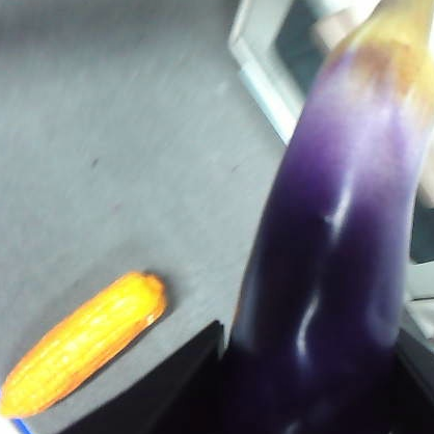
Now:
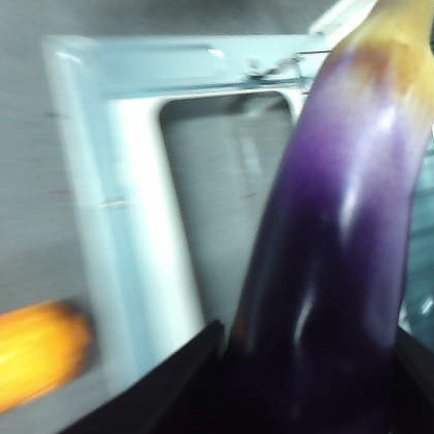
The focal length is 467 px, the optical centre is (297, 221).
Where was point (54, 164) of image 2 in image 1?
[109, 192]
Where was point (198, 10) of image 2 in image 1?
[159, 61]
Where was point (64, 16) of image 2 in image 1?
[80, 100]
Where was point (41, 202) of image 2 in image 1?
[110, 217]
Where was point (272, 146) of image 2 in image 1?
[242, 130]
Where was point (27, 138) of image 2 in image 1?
[88, 182]
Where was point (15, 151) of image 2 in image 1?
[84, 192]
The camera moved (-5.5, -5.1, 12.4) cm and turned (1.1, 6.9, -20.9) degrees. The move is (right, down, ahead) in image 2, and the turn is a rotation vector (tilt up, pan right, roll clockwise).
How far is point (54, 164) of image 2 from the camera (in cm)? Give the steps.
In image 1: (109, 192)
Lens distortion: small
With the camera's turn undone = (109, 192) rotated by (-1.1, -6.9, 20.9) degrees = (65, 120)
Shift in y = 120 - 164 = -44 px
Pixels from centre = 120 - 221 = -101 px
Depth = (focal length * move down - pixels from centre * move ahead) / shift = (467 * (-5.1) - (-101) * 12.4) / (-44) = (-2381.7 - (-1252.4)) / (-44) = -1129.3 / (-44) = 25.7 cm
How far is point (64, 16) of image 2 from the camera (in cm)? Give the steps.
In image 1: (80, 100)
Lens distortion: small
With the camera's turn undone = (80, 100) rotated by (-1.1, -6.9, 20.9) degrees = (71, 19)
Shift in x = 71 - 64 = 7 px, too small to triangulate
Estimated depth ≈ 26.8 cm
